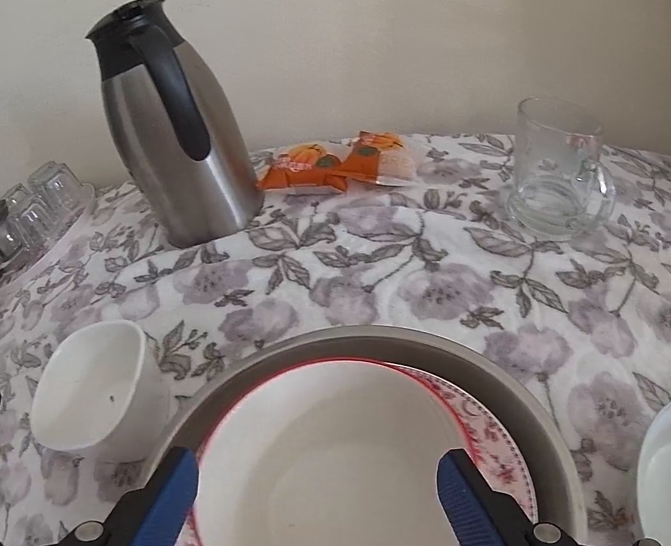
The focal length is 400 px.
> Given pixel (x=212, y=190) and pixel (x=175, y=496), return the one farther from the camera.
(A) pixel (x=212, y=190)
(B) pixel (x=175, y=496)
A
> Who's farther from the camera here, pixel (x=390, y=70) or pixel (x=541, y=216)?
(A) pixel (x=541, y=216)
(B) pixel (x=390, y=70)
B
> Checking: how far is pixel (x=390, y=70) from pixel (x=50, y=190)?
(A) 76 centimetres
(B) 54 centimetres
B
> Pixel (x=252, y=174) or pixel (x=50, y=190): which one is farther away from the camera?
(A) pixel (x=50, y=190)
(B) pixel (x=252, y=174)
A
